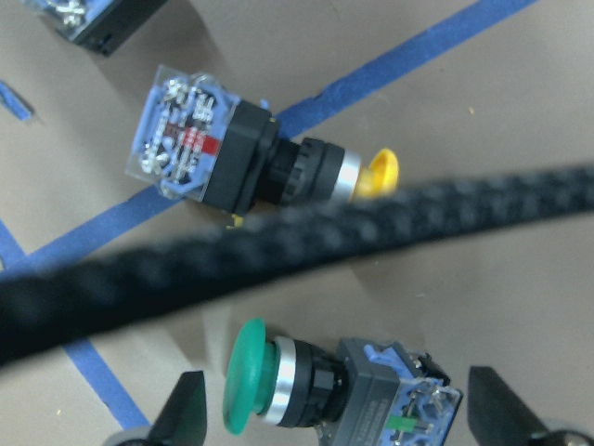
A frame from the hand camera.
Compared with the jaws, the green cap at (252,369) is off to the left.
Compared with the jaws, the yellow cap at (378,180) is off to the right.
